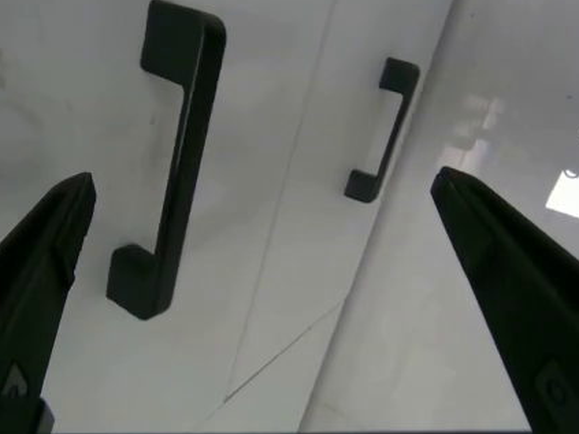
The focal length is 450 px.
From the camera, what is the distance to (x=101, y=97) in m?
0.118

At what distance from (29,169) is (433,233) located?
0.475 m

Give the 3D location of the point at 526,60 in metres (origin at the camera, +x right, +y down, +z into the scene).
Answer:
(0.222, -0.148, 0.453)

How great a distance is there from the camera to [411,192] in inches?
20.63

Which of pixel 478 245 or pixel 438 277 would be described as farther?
pixel 438 277

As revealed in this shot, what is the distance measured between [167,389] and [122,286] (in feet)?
0.320

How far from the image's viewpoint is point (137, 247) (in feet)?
0.512

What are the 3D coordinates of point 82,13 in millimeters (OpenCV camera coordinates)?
(-50, -50, 103)

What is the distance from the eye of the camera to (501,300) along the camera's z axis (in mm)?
106

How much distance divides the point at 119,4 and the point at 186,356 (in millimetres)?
180

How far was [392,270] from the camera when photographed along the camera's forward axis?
557mm

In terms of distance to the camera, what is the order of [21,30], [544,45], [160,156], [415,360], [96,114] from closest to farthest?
[21,30] → [96,114] → [160,156] → [544,45] → [415,360]

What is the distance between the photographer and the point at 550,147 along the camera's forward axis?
1.502ft

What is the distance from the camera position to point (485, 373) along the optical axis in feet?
1.735

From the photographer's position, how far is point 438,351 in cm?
54.9

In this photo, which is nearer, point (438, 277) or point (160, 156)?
point (160, 156)
